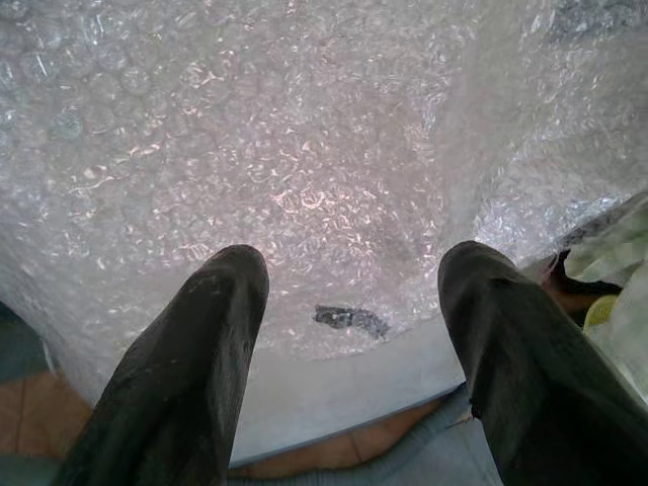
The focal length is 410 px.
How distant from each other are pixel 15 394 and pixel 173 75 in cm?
104.0

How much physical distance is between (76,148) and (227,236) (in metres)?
0.071

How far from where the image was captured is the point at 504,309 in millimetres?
71

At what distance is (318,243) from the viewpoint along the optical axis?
21.3cm

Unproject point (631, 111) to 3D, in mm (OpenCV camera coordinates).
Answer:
(164, -70, 221)

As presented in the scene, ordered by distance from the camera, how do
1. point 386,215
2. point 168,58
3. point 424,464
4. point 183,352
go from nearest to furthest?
1. point 183,352
2. point 168,58
3. point 386,215
4. point 424,464

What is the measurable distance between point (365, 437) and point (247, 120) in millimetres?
797

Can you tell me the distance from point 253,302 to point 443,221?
0.156 meters

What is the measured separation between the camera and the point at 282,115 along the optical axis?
0.170 meters

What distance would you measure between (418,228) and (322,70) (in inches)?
3.88

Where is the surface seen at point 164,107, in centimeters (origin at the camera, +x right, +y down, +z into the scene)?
(-6.2, -5.1, 15.7)

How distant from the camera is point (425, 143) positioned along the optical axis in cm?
19.5

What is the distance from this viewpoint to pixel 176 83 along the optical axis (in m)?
0.153

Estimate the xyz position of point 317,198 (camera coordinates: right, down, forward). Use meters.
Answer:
(-0.005, -0.020, 0.198)

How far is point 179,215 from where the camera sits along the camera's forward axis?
7.32 inches

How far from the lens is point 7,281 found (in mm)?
205

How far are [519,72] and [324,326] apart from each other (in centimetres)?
17.6

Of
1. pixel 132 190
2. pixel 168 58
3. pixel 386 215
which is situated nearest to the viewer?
pixel 168 58

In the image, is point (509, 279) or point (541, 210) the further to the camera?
point (541, 210)

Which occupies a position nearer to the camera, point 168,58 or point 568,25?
point 168,58

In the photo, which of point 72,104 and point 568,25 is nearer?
point 72,104

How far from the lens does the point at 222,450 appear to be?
6.9 cm

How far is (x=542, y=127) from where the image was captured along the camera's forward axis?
0.703 ft
